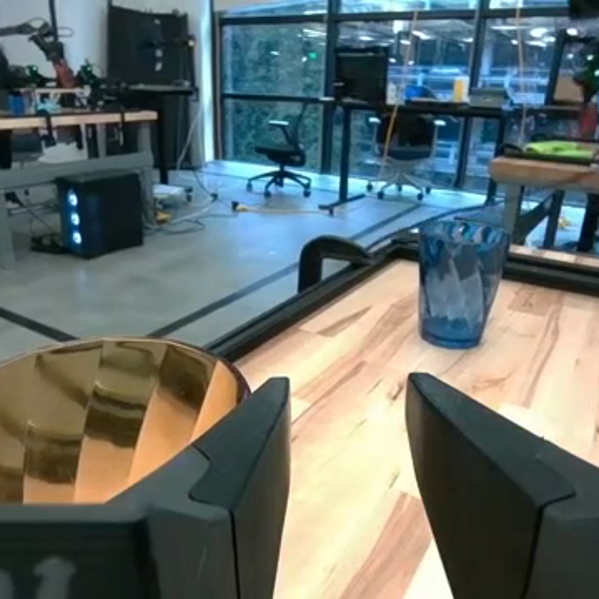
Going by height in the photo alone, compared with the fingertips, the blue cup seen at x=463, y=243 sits higher.
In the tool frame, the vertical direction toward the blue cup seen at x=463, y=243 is down.
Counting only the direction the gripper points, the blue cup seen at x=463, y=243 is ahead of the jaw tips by 15.2 inches.
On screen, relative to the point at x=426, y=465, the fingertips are higher.
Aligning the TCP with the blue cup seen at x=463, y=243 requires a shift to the right.
